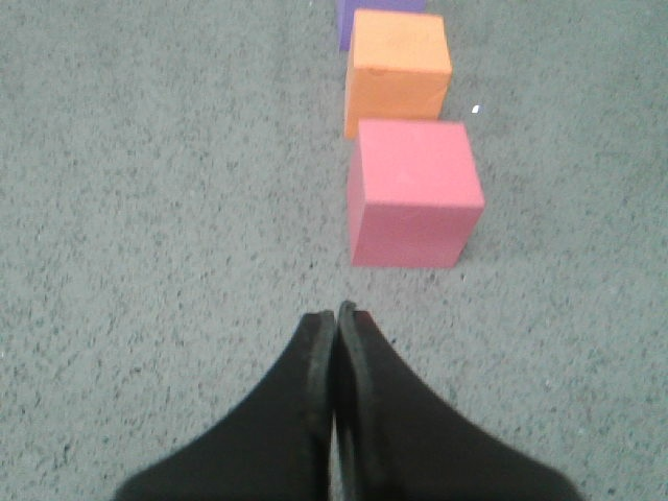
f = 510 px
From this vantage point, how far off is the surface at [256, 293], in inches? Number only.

10.9

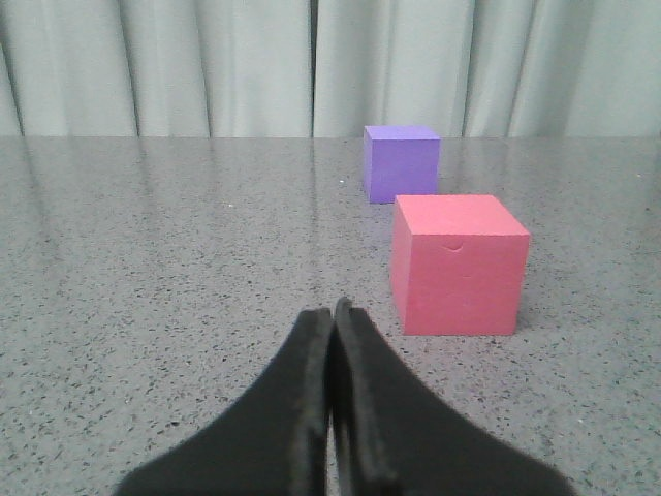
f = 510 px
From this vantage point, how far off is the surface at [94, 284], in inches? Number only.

12.7

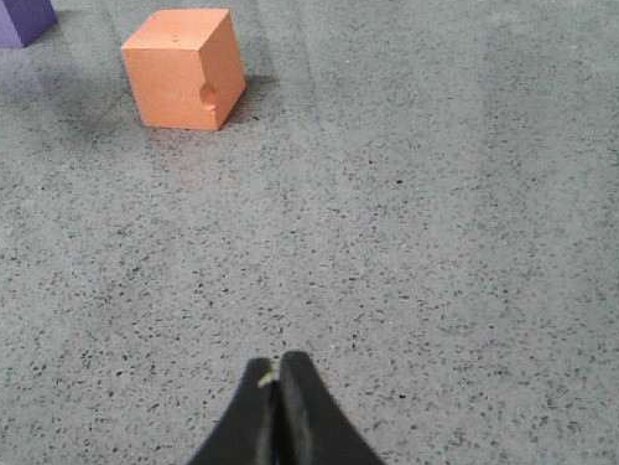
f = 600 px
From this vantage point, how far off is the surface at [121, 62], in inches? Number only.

20.4

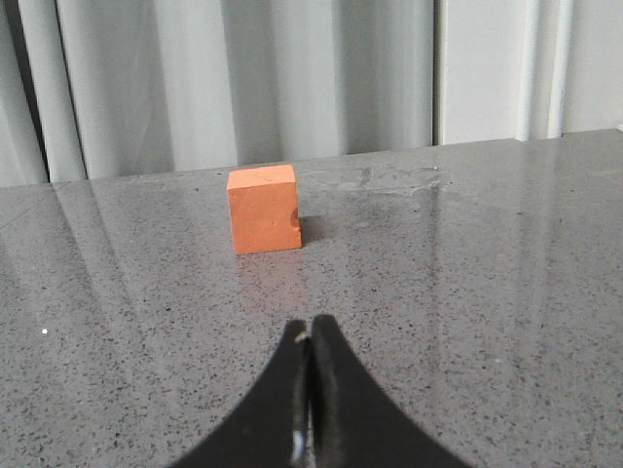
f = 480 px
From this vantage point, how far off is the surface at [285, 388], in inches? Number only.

3.2

